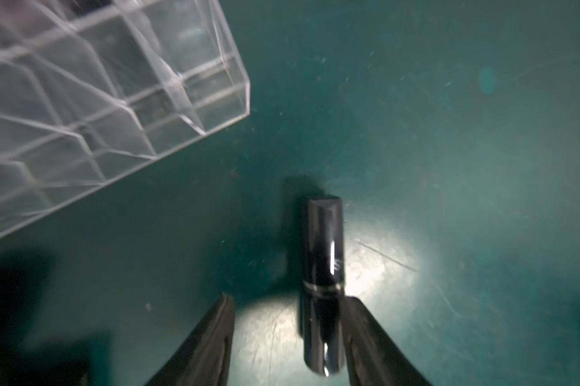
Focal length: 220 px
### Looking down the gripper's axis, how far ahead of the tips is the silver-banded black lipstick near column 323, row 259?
0.9 centimeters

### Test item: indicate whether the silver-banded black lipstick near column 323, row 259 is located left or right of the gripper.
Right

